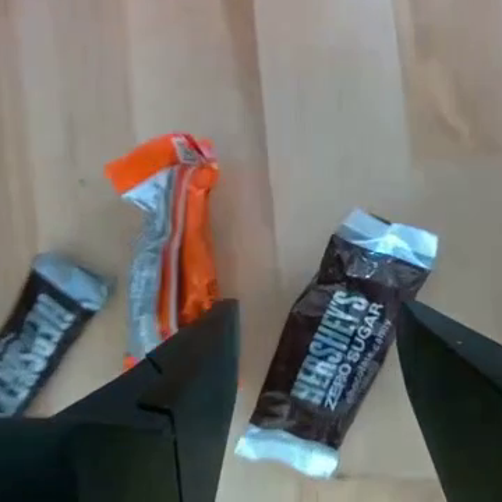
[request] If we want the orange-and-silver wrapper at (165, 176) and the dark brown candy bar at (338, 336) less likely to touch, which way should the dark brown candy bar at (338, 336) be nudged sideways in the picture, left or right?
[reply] right
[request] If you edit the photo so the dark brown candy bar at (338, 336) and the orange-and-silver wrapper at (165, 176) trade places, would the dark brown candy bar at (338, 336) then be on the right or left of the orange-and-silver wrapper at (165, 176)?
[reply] left
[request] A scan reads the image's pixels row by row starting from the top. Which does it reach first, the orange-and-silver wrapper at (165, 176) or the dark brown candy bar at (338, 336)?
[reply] the orange-and-silver wrapper
